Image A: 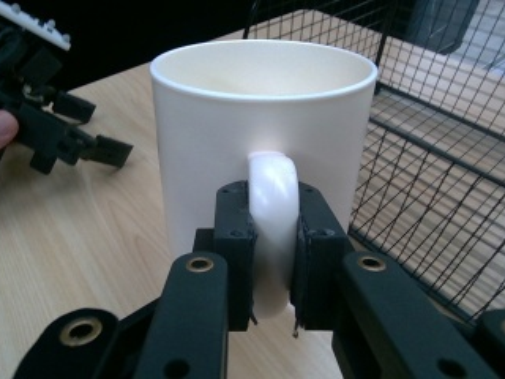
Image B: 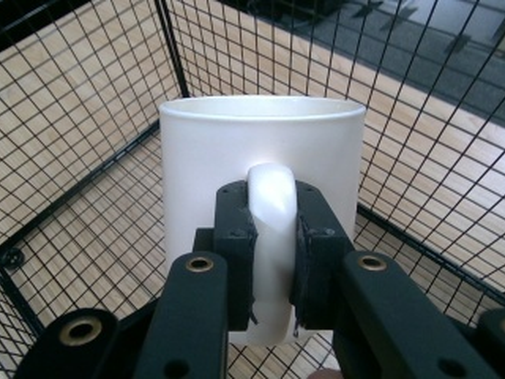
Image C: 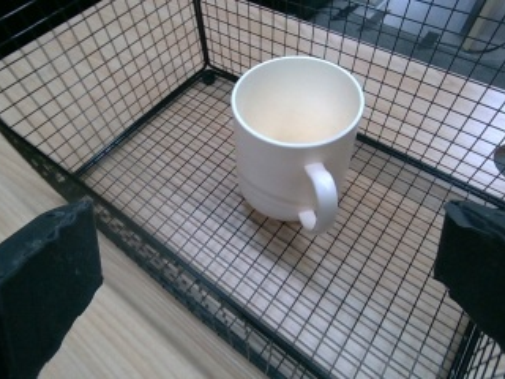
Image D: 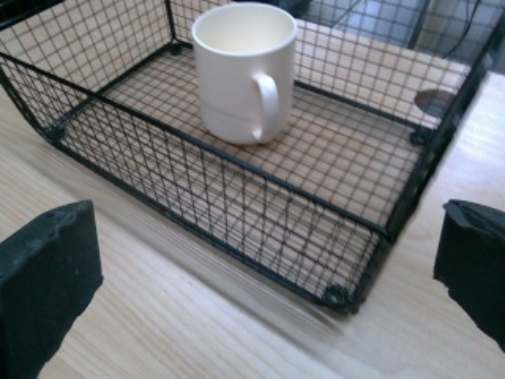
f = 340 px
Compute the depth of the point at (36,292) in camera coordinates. Measured from the camera, the point at (36,292) is 2.4in away.
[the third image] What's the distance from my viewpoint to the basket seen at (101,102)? The distance from the camera to the basket seen at (101,102) comes out to 14.5in.
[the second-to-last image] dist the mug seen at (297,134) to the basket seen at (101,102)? Taking depth into account, the mug seen at (297,134) and the basket seen at (101,102) are 8.9in apart.
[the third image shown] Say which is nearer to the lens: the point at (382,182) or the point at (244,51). Of the point at (382,182) and the point at (244,51), the shallower in depth is the point at (382,182).
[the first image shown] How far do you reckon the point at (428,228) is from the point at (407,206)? The distance separating the point at (428,228) and the point at (407,206) is roughly 0.9in.
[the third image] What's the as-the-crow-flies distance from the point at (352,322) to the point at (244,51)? The straight-line distance between the point at (352,322) and the point at (244,51) is 12.4in.
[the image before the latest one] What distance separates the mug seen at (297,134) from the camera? The z-distance from the camera to the mug seen at (297,134) is 10.9in.
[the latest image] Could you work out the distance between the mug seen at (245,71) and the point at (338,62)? distance from the mug seen at (245,71) to the point at (338,62) is roughly 7.7in
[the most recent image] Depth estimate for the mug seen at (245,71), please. The distance between the lens and the mug seen at (245,71) is 9.6in.
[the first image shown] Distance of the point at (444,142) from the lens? In camera coordinates, the point at (444,142) has a depth of 13.7in.
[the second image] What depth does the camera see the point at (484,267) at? The point at (484,267) is at a depth of 8.8in.
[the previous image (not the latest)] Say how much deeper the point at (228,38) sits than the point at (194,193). The front-to-back separation from the point at (194,193) back to the point at (228,38) is 4.9in.
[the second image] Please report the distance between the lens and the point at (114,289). The depth of the point at (114,289) is 9.0in.
